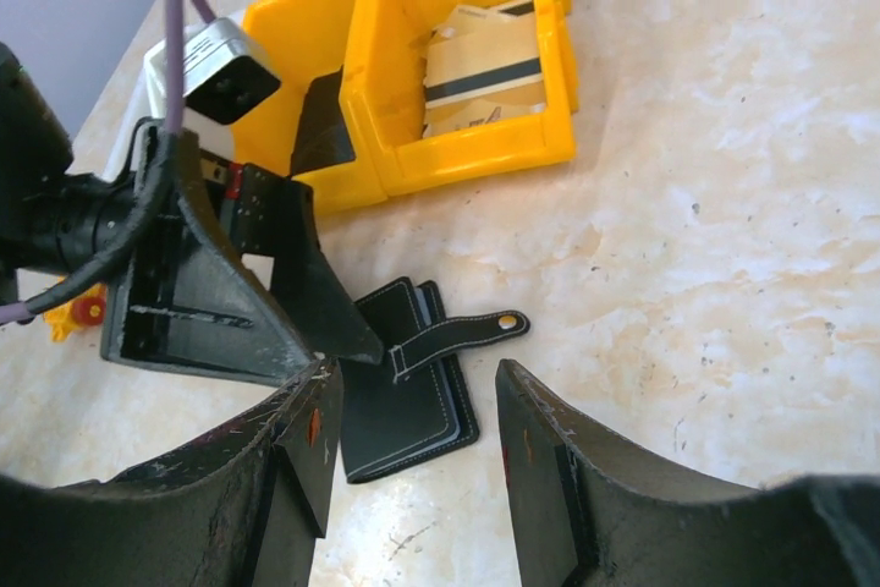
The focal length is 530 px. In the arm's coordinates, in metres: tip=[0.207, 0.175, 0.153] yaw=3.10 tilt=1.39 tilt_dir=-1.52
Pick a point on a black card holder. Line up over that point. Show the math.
Black card holder: at (408, 416)
Where the gripper would land: (548, 461)
Error right in the image ~ -0.070 m
Error up in the image ~ 0.028 m
Image right, in the arm's axes = (cos(yaw), sin(yaw)) = (cos(3.10), sin(3.10)) = (-0.999, 0.042)
Image up, in the arm's axes = (-sin(yaw), cos(yaw)) = (-0.042, -0.999)
Move = error right * image right + error up * image up = -0.070 * (-0.999, 0.042) + 0.028 * (-0.042, -0.999) = (0.069, -0.031) m
New position = tip + move = (0.207, 0.175) + (0.069, -0.031) = (0.276, 0.144) m
Length of the move = sqrt(0.069**2 + (-0.031)**2) = 0.076 m
Already lined up (within 0.02 m)? 0.076 >= 0.02, so no
